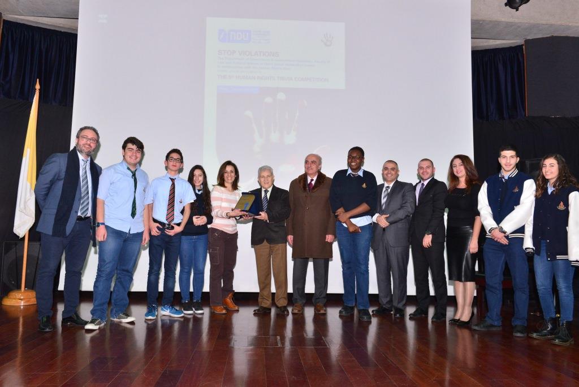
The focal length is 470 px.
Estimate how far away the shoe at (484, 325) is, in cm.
434.2
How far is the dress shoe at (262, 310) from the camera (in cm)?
511.8
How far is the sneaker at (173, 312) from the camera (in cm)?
485.7
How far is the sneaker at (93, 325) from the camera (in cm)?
425.7
